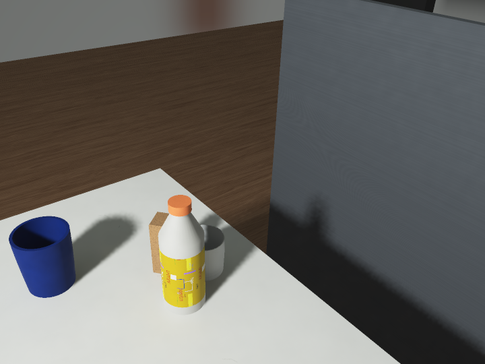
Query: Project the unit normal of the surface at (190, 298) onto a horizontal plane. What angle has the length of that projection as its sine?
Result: roughly 90°
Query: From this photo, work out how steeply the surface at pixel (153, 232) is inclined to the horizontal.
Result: roughly 90°
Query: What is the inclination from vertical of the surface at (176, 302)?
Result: roughly 0°
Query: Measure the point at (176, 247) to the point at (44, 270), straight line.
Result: roughly 7.9 inches
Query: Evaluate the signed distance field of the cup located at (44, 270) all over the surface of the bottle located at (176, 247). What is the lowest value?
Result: roughly 5.3 inches
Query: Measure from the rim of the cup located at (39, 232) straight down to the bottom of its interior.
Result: roughly 3.5 inches
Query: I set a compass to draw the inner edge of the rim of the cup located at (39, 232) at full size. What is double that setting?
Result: roughly 2.8 inches
